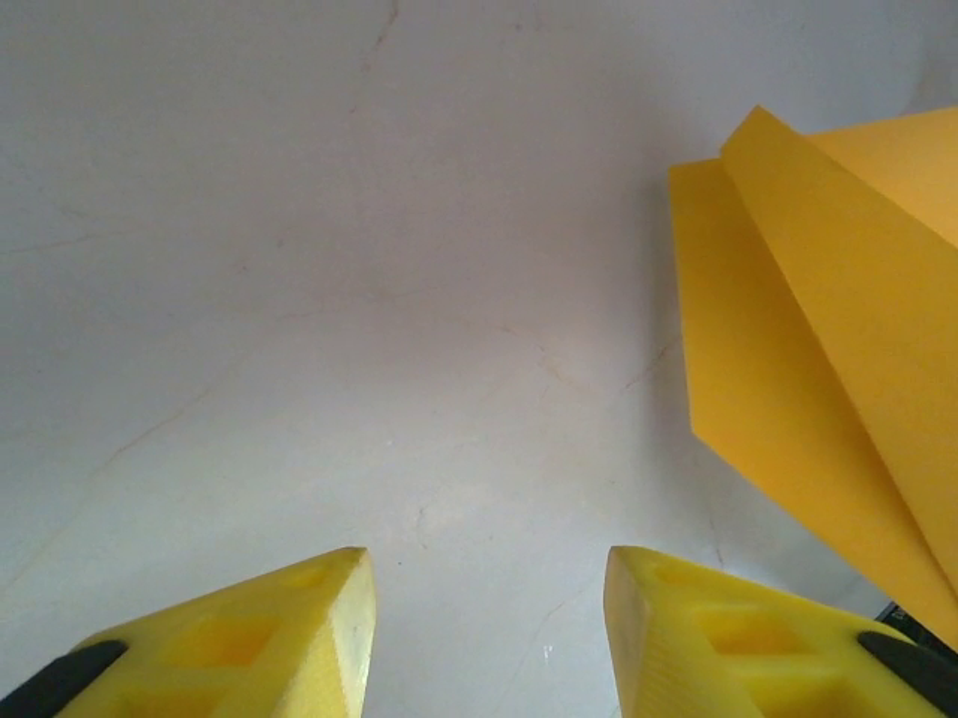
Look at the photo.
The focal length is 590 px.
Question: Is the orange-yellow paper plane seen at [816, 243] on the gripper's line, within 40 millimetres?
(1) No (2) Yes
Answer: 1

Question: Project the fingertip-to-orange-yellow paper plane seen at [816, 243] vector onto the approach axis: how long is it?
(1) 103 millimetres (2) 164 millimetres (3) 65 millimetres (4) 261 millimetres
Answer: 1

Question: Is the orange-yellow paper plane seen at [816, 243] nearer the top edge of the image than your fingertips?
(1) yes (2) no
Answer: 1

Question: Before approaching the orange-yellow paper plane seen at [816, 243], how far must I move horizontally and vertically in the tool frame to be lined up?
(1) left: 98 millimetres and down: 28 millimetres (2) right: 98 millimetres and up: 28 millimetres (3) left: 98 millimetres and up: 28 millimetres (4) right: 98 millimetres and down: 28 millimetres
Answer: 2

